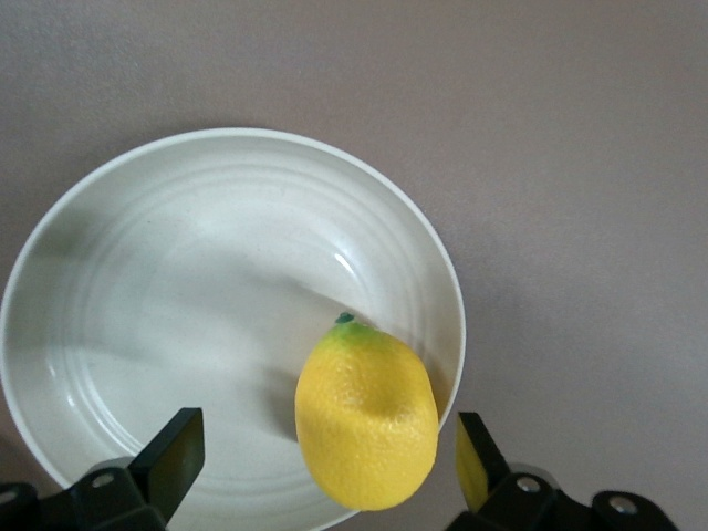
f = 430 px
Relative to the plate at pixel [166, 277], which way is the lemon in the photo: right or left? right
Does the lemon come in narrower than 0.035m? (yes/no) no
To get the plate at pixel [166, 277] onto the lemon, is the required image direction down or up? down
